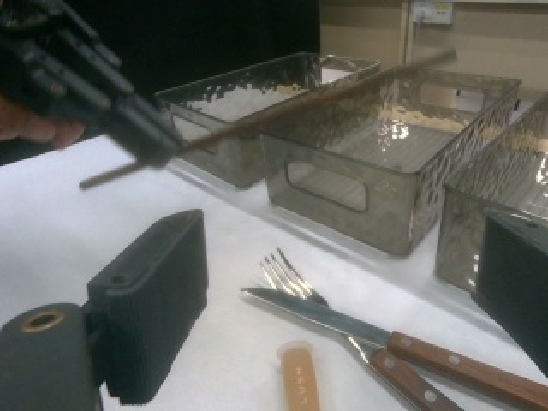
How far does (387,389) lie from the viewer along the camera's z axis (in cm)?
20.0

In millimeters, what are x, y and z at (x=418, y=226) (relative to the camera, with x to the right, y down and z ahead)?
(112, 17, 279)

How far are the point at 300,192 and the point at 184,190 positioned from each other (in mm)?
145

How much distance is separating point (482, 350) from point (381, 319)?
0.203 feet

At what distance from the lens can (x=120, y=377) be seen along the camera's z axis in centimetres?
6.4

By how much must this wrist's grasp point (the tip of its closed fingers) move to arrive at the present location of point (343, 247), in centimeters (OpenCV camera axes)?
(3.8, 2.8, 19.2)

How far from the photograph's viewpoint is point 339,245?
0.306 metres

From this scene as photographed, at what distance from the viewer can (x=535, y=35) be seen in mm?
1113

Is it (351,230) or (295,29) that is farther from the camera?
(295,29)

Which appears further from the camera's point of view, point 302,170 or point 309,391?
point 302,170

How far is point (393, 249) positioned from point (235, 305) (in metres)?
0.125

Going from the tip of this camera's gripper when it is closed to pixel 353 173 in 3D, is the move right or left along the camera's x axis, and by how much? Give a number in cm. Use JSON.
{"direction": "right", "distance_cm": 4.0}

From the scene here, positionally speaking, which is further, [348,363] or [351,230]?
[351,230]

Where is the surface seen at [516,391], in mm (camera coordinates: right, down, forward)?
(123, 95, 178)

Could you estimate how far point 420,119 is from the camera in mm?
485

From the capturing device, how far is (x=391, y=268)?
0.278 m

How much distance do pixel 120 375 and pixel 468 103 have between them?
478mm

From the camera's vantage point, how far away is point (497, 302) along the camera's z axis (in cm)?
8.7

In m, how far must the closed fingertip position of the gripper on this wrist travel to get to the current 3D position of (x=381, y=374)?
0.131

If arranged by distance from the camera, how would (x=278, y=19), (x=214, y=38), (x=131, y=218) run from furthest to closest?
(x=278, y=19)
(x=214, y=38)
(x=131, y=218)

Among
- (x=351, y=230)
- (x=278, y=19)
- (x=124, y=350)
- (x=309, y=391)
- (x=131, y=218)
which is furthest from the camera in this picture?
(x=278, y=19)

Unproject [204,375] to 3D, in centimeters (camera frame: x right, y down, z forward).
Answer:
(-4.0, 10.0, 22.2)

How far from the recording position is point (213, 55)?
89.9 centimetres

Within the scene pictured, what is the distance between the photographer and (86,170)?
1.559 feet

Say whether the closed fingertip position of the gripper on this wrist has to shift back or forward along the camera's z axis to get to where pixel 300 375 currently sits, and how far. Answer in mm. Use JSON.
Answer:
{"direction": "forward", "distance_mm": 86}

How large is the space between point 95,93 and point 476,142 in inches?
12.07

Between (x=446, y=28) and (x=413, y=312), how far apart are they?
1350 mm
